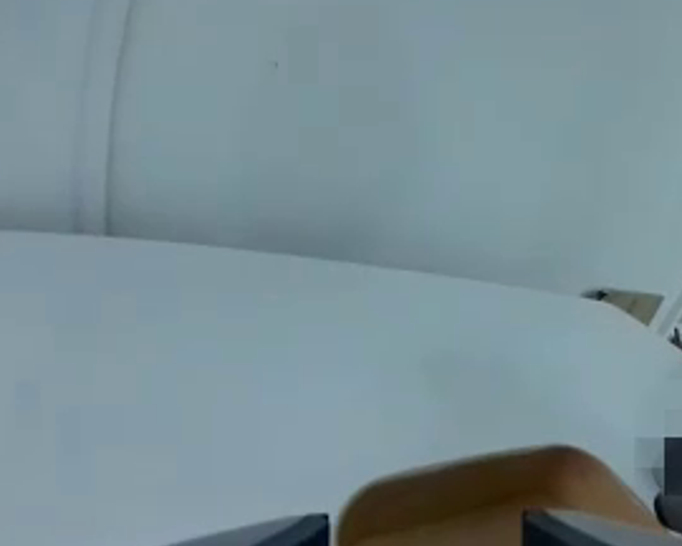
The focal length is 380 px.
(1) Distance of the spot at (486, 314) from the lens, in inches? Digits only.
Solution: 17.5
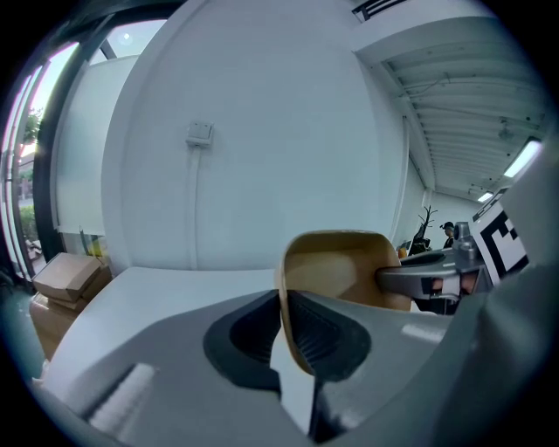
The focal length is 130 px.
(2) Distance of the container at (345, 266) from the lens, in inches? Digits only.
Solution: 6.1
